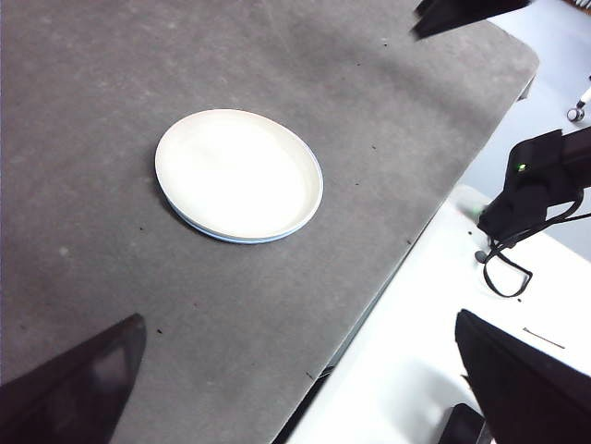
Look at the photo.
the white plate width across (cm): 21
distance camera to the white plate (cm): 54
